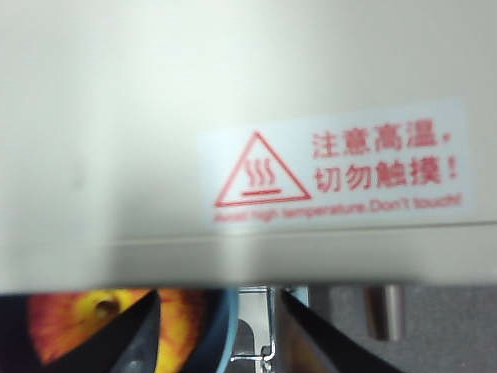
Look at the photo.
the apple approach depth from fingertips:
1.3 in
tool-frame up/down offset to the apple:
down 1.1 in
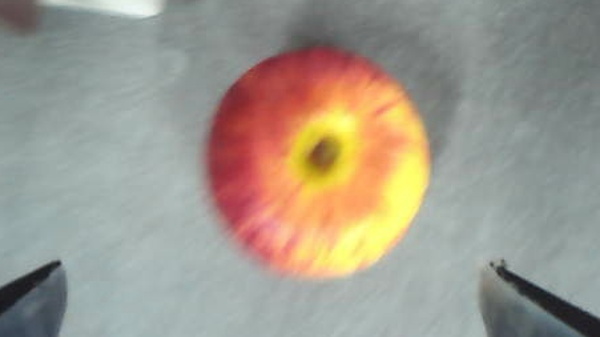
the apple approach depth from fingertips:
2.3 in
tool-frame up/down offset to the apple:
up 0.4 in
